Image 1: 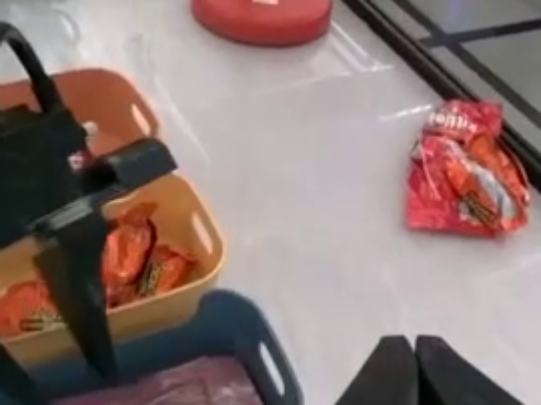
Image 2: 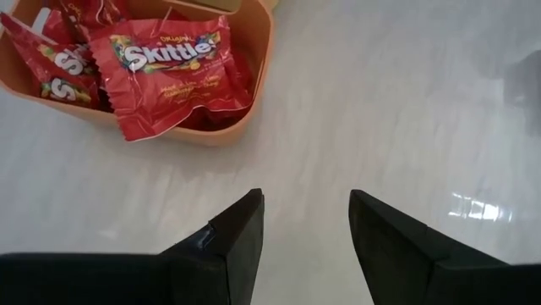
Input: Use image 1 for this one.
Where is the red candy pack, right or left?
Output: Right
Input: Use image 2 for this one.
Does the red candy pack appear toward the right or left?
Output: Left
